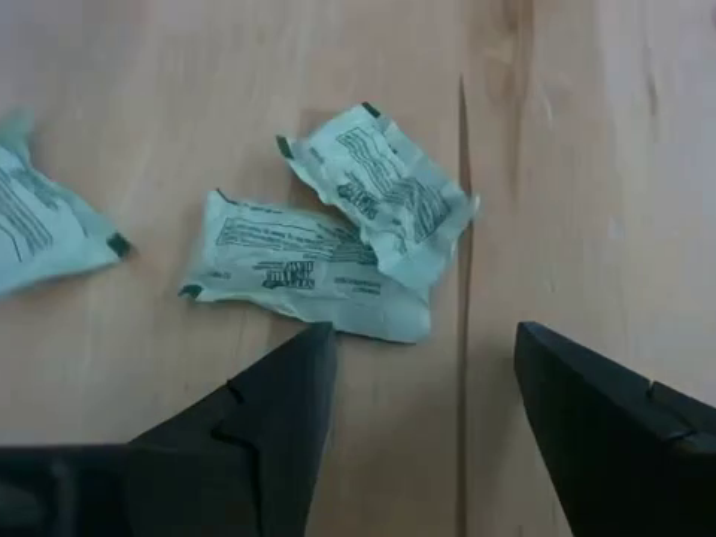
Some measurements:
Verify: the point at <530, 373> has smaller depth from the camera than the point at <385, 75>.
yep

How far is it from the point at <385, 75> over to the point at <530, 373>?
about 8.9 centimetres

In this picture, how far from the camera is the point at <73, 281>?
about 11.6 centimetres

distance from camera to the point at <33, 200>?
about 11.4 centimetres

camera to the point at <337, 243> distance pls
about 11.3 centimetres

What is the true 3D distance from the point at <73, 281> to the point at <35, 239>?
about 1.2 centimetres

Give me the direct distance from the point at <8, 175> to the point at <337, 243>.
about 7.7 centimetres

